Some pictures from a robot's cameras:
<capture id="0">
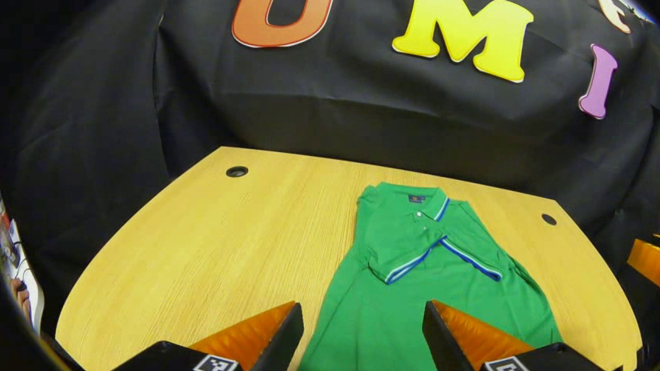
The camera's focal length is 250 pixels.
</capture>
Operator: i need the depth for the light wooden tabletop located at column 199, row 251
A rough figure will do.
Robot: The camera is 13 in from the light wooden tabletop located at column 199, row 251.
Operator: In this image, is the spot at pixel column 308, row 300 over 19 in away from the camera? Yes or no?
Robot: no
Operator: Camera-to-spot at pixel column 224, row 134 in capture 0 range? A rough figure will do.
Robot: The spot at pixel column 224, row 134 in capture 0 sits about 28 in away.
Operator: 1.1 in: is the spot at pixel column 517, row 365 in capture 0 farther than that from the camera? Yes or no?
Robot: yes
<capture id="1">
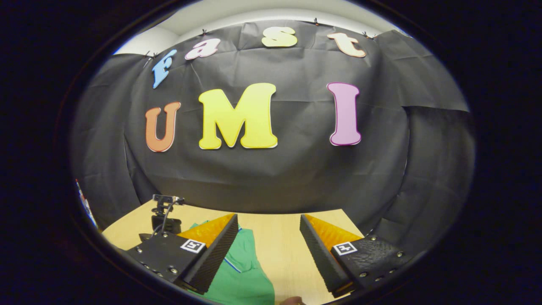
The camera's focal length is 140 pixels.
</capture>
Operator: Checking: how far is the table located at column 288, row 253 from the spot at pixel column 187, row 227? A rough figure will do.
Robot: 17 in
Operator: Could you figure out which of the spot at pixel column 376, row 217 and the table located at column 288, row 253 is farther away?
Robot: The spot at pixel column 376, row 217.
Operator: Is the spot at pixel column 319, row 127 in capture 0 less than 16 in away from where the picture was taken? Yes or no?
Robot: no
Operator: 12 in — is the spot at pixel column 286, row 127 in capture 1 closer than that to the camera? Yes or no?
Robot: no
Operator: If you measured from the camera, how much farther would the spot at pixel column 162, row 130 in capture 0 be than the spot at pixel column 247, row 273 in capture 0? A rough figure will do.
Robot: The gap is 14 in.
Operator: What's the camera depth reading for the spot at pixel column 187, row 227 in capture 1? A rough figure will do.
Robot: It's 16 in away.
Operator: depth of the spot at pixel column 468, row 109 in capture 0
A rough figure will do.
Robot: Roughly 20 in.
